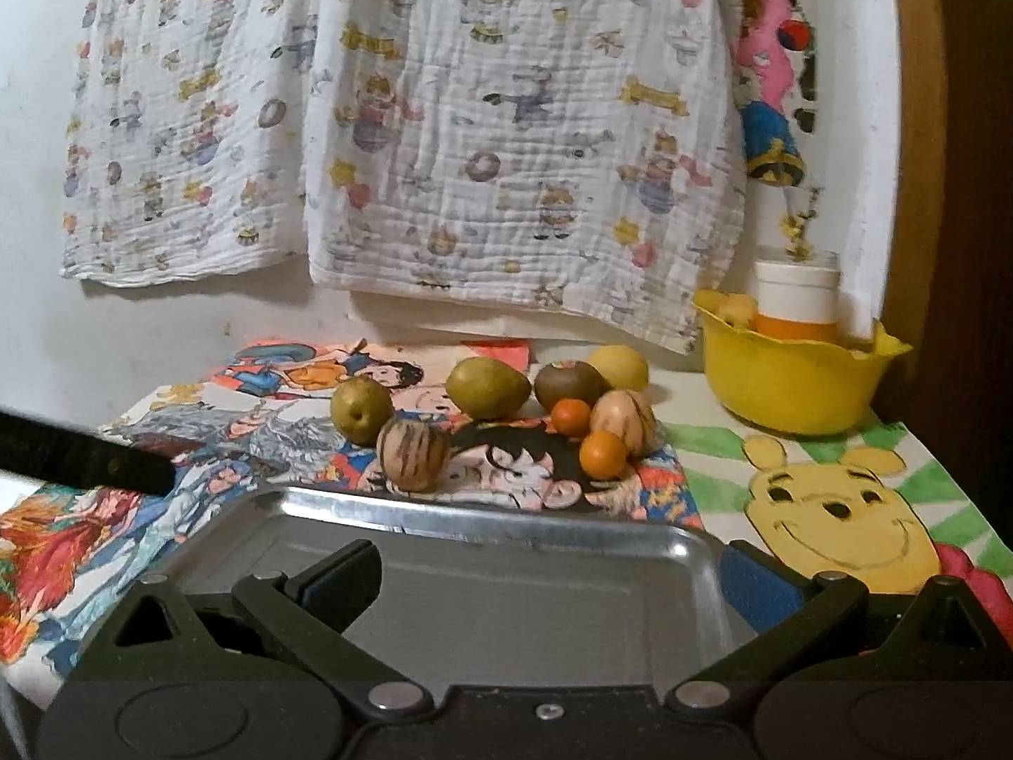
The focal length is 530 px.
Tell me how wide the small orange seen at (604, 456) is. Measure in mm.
35
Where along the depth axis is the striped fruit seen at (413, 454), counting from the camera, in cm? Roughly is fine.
33
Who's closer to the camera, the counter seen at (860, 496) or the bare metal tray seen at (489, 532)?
bare metal tray
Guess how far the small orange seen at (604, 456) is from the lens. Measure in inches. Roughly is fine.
14
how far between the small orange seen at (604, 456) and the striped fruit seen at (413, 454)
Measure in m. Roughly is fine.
0.13
